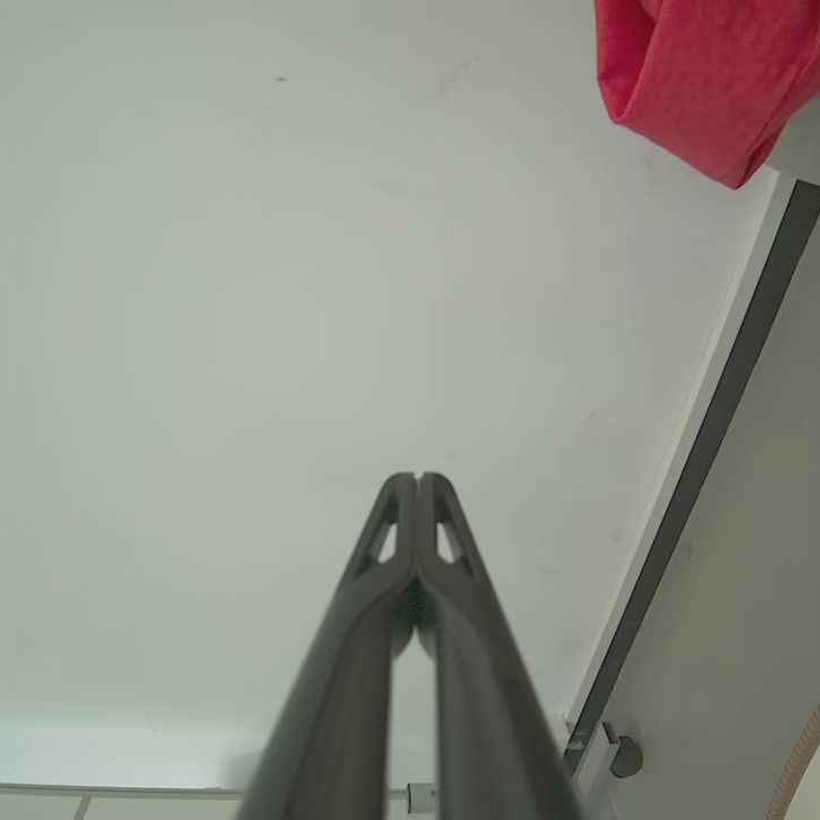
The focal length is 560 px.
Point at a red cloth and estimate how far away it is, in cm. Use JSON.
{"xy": [712, 64], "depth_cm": 18.1}
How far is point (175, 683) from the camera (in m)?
0.951
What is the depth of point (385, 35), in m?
0.505
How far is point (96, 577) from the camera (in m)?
0.816
